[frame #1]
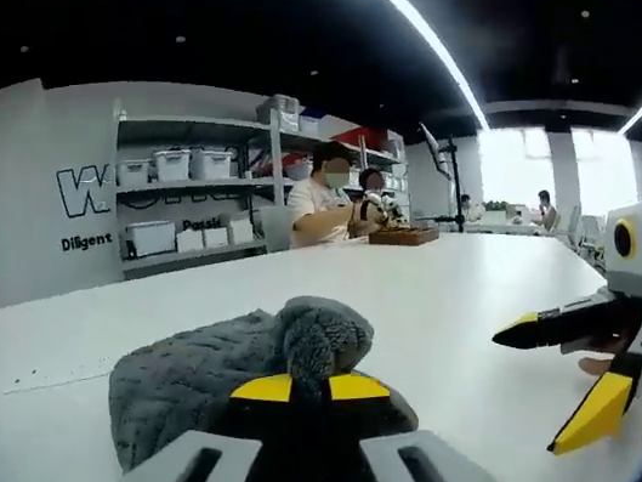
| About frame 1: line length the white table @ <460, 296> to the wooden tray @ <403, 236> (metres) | 0.70 |
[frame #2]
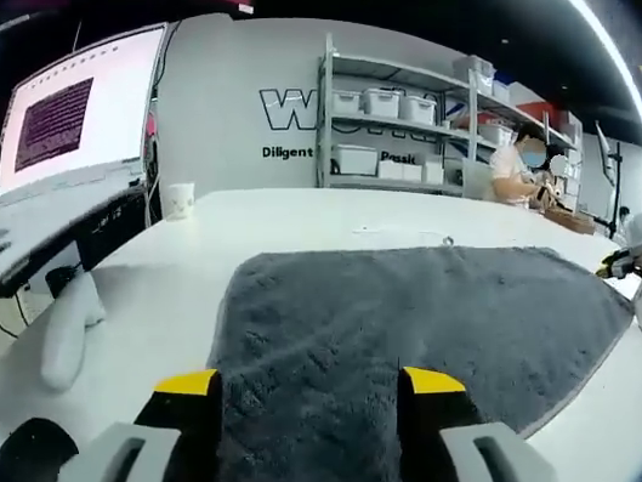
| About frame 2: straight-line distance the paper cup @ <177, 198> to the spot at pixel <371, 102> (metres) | 1.46 |
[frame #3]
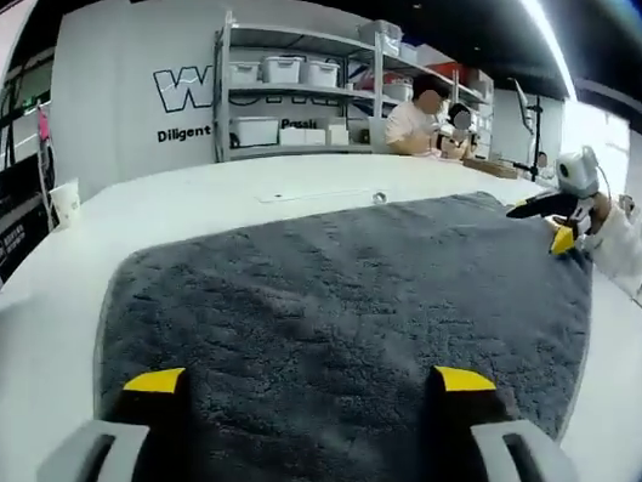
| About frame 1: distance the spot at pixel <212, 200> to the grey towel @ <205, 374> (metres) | 2.73 |
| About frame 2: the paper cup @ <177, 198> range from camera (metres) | 0.49 |
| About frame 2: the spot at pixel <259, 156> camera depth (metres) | 2.13 |
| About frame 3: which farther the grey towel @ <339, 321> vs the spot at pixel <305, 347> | grey towel @ <339, 321> |
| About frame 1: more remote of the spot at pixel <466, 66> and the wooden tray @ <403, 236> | spot at pixel <466, 66> |
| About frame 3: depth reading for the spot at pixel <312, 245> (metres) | 0.24 |
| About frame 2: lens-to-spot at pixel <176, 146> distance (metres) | 2.04 |
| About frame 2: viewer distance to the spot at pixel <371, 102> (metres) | 1.51 |
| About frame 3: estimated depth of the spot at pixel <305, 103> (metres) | 2.60 |
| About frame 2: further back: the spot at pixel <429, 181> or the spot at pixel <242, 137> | spot at pixel <242, 137> |
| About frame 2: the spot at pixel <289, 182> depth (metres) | 2.18 |
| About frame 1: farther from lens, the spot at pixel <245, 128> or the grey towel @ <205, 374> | spot at pixel <245, 128> |
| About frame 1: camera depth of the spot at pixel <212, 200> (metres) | 2.58 |
